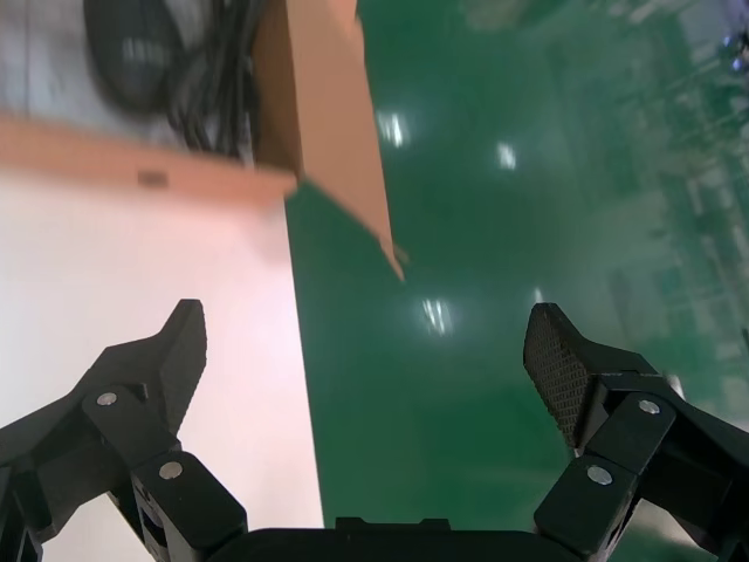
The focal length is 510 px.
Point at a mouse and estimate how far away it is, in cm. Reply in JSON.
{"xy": [132, 32], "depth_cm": 33.4}
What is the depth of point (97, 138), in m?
0.265
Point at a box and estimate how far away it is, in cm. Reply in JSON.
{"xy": [50, 128], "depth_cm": 25.2}
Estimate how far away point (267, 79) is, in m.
0.376
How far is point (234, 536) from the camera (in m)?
0.072
